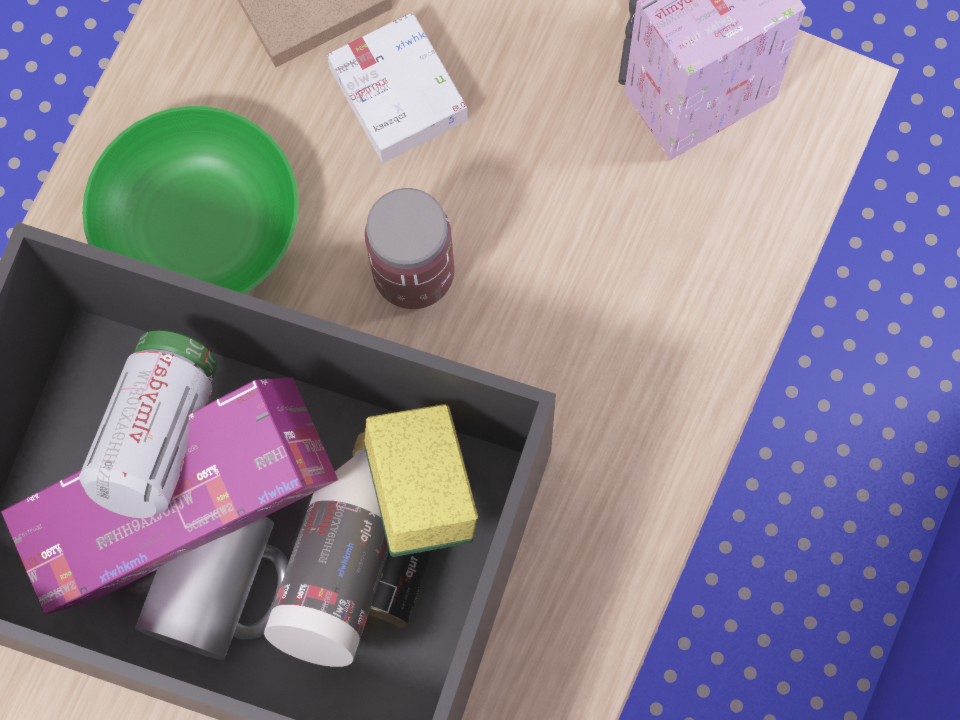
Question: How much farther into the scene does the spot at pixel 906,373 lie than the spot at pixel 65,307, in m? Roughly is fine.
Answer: around 0.7 metres

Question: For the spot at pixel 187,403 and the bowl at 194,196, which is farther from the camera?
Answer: the bowl at 194,196

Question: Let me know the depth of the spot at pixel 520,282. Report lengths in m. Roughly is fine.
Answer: around 1.5 metres

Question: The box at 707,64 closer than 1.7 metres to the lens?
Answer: yes

